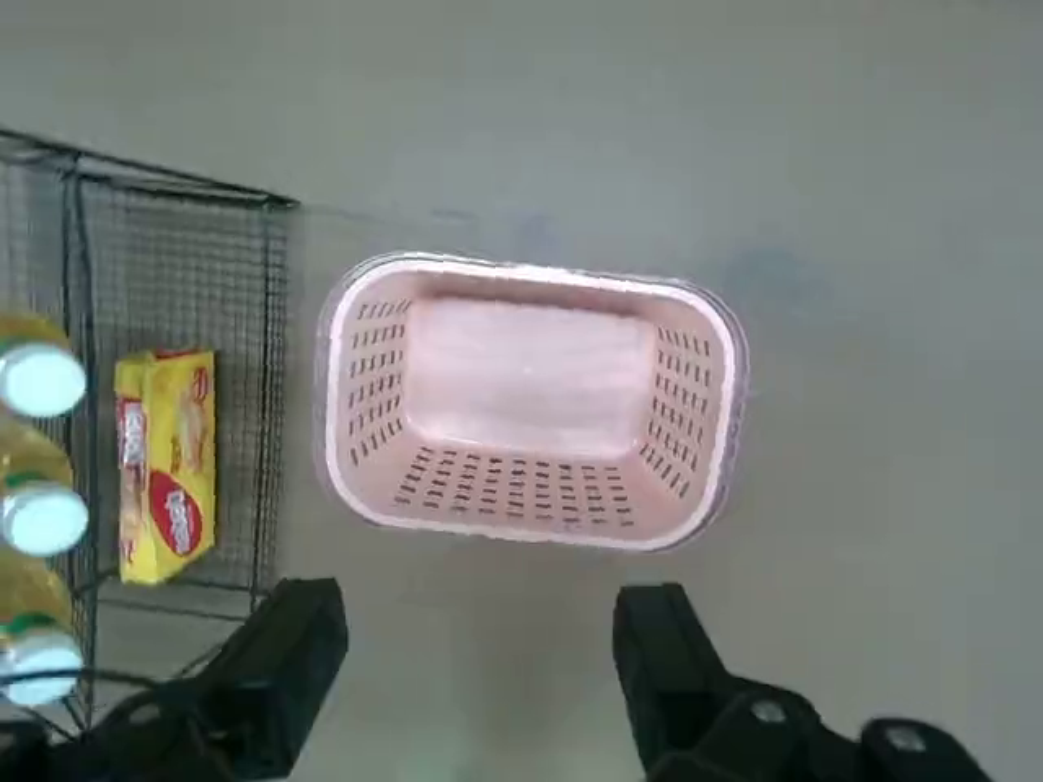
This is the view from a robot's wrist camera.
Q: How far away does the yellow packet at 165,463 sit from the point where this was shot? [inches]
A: Maybe 21.8in.
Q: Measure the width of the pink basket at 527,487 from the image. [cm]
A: 19.9cm, roughly.
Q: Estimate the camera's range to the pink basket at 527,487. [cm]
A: Roughly 54.8cm from the viewpoint.
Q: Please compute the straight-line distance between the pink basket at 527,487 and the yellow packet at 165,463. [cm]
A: It's about 32.0cm.
